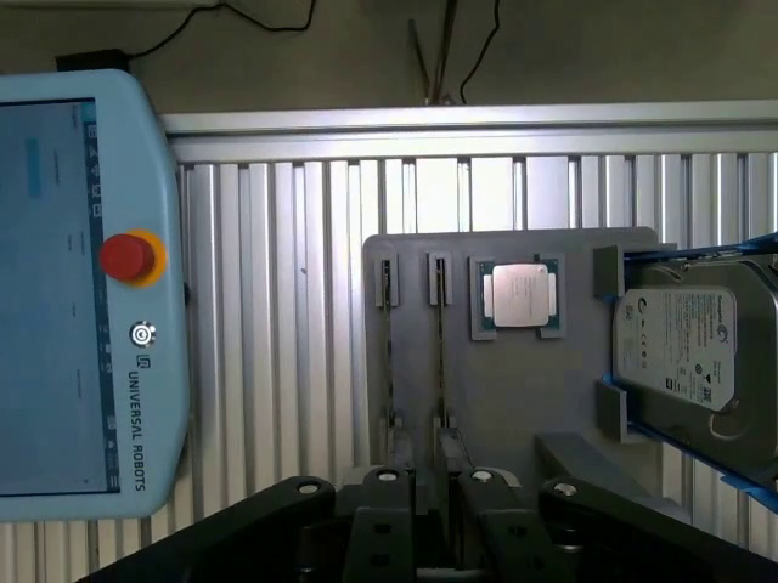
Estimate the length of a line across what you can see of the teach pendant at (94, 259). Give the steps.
Actual span ≈ 29.6 cm
Edge pixels: (94, 69), (94, 519)
Span in the image = 519 - 69 = 450 px
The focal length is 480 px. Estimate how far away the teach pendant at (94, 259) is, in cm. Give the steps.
Depth = focal length * actual span / span in the image = 480 * 29.6 / 450 = 31.6 cm
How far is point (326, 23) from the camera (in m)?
1.232
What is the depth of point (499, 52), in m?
1.191
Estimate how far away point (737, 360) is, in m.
0.212
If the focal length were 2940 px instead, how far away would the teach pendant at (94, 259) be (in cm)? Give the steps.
Depth = focal length * actual span / span in the image = 2940 * 29.6 / 450 = 193.4 cm
